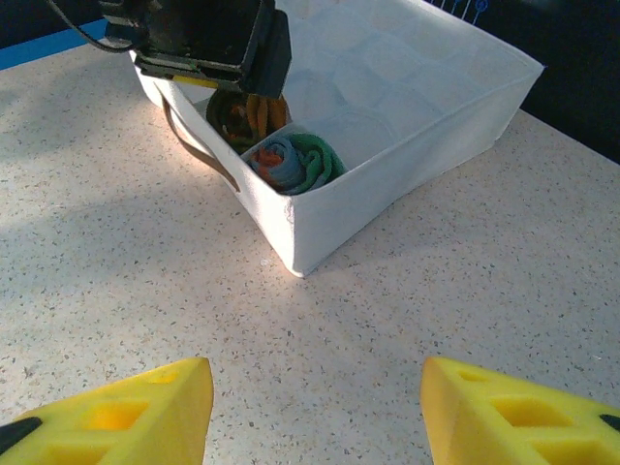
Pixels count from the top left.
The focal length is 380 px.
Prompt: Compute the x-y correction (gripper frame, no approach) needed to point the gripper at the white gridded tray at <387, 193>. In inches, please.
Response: Right: 2.7in and down: 1.9in.

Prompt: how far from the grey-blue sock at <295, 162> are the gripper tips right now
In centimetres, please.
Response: 22.4cm.

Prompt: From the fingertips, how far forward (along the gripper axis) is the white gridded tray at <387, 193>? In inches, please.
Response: 10.5in.

